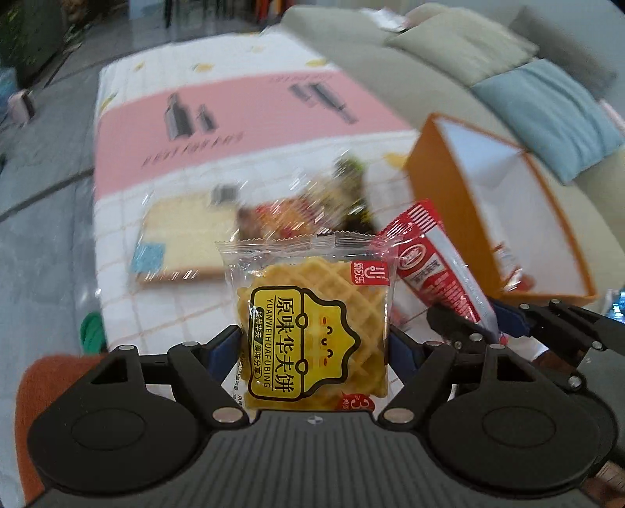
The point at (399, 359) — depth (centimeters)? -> 11.2
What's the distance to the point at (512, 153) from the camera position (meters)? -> 0.390
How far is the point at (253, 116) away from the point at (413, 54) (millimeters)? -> 786
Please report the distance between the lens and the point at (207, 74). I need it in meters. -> 0.538
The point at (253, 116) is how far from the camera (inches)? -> 18.2
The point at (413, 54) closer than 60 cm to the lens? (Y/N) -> N.
